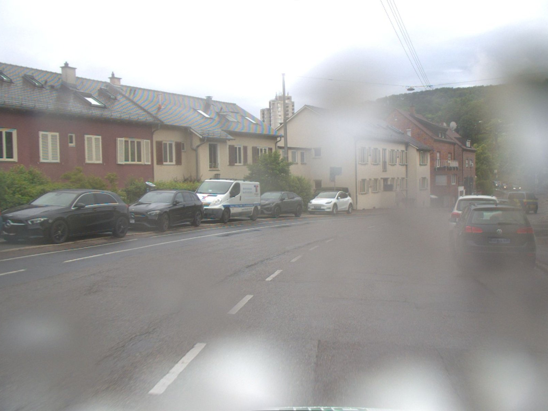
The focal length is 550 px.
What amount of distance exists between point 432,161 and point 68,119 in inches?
2023

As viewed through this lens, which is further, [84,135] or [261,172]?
[261,172]

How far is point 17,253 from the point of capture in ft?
44.1

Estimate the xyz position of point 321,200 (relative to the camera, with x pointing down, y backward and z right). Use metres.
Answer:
(-0.30, -38.31, 3.33)

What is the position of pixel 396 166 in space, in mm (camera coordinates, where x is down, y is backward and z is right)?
(-3918, -58618, 13054)

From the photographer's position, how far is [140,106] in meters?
36.5

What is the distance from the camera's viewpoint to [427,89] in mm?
35334

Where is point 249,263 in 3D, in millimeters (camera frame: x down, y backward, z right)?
(1260, -12672, -553)

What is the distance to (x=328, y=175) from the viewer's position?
51.3m

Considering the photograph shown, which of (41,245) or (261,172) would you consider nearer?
(41,245)

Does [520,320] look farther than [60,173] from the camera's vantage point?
No

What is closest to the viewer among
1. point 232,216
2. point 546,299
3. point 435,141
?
point 546,299

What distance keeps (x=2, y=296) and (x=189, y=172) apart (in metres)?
29.8

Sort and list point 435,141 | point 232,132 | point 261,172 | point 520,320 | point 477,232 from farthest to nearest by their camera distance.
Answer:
point 435,141, point 232,132, point 261,172, point 477,232, point 520,320

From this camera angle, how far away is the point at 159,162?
35.6 metres

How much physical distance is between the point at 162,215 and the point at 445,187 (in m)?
56.1

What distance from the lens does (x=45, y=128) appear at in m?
28.4

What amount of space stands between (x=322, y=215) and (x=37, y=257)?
82.2ft

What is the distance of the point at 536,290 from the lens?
9444 mm

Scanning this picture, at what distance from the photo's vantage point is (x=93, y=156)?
1219 inches

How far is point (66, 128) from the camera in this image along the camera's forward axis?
2952cm

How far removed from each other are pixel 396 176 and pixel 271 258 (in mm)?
47087

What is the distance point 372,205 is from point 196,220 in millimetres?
32870
